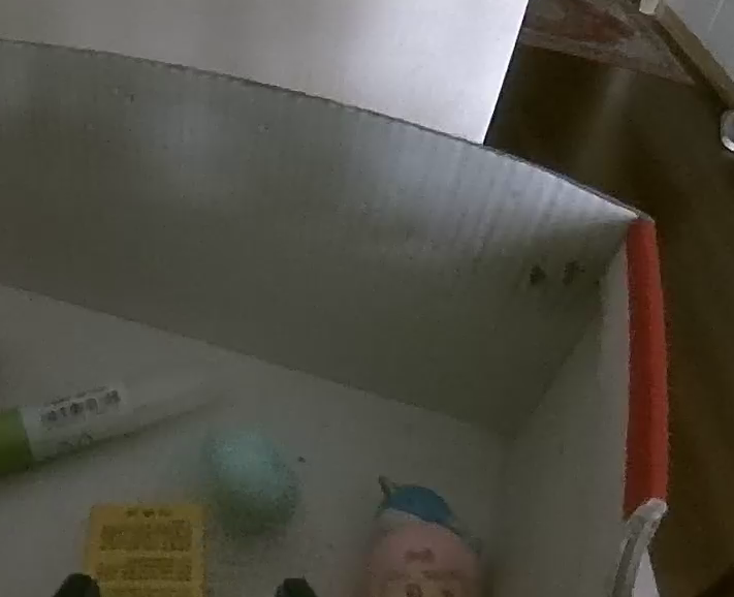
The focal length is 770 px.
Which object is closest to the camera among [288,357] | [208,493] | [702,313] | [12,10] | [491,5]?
[208,493]

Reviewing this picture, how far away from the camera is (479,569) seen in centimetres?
20.1

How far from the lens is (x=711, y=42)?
87.75 inches

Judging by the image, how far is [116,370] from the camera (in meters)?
0.244

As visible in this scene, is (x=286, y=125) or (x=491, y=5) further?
(x=491, y=5)

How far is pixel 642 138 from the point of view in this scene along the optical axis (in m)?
1.920

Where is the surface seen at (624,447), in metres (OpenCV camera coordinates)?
(0.054, 0.028, 0.150)

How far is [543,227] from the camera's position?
0.198 m

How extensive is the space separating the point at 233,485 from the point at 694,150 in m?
2.042

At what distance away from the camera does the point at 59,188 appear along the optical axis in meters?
0.221

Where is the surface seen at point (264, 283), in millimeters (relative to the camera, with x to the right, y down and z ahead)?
(-31, -5, 232)

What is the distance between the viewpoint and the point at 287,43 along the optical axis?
3.322ft

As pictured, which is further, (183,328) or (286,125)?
(183,328)

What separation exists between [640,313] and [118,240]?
15.4 centimetres

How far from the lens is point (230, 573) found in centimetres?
20.5

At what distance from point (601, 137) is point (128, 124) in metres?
1.827

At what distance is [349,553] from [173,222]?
0.363ft

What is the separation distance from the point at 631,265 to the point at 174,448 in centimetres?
14.4

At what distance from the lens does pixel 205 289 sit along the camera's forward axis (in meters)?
0.239

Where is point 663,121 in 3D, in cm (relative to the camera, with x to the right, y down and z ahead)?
(84.7, -50.9, 202.0)

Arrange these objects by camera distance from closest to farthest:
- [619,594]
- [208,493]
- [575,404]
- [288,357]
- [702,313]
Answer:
[619,594] → [575,404] → [208,493] → [288,357] → [702,313]

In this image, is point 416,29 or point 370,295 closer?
point 370,295

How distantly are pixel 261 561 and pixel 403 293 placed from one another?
8.7 centimetres
